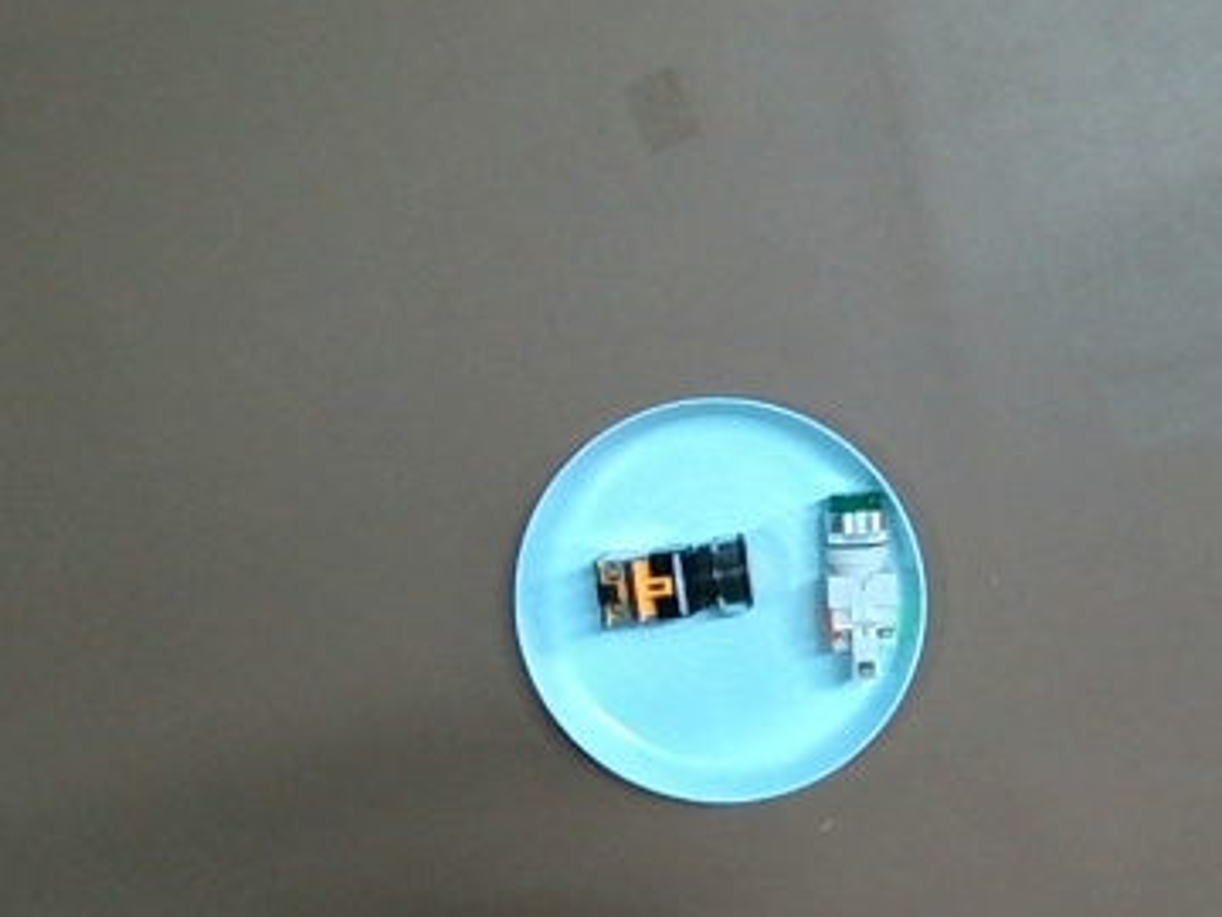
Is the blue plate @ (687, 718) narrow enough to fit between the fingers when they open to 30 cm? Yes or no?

Yes.

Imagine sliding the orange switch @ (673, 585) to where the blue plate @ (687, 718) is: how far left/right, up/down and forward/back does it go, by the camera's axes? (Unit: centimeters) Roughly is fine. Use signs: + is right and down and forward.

[0, 6, 4]

